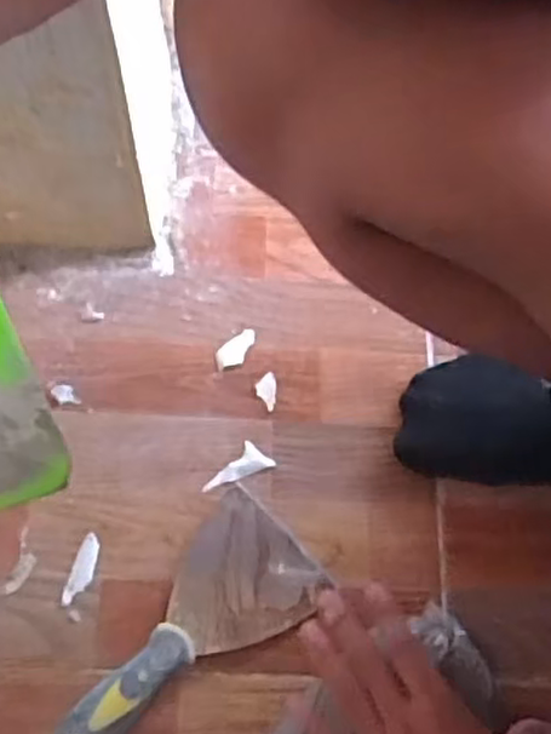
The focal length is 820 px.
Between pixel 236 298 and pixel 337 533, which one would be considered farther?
pixel 236 298

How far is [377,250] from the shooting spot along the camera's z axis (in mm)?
339

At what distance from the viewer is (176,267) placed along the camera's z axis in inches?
25.13

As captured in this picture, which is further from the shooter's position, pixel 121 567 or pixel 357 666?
pixel 121 567

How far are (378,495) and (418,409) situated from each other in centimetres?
6.9

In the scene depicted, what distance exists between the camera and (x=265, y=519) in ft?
1.879

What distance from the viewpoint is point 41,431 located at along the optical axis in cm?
16.4

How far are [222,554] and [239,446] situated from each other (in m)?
0.077

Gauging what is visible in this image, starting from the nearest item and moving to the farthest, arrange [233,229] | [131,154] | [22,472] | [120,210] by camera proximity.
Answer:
1. [22,472]
2. [131,154]
3. [120,210]
4. [233,229]

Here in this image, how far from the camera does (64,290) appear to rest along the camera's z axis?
62.1cm

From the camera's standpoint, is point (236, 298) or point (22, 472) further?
point (236, 298)

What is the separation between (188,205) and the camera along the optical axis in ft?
2.158

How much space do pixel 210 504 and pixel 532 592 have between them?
230 millimetres

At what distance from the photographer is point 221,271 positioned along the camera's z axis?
0.638 meters

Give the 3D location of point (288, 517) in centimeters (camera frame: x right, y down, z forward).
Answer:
(0.9, 10.5, 57.4)

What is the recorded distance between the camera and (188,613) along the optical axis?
1.778ft

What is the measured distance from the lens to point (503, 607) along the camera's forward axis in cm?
56.2

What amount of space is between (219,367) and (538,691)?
0.308m

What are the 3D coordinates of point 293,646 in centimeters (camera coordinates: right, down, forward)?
(1.2, 18.4, 54.6)

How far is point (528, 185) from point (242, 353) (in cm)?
34.2

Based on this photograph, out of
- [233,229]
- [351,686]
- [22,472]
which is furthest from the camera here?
[233,229]

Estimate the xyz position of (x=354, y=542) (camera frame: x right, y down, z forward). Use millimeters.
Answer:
(54, 121, 570)

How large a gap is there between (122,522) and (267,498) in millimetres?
101
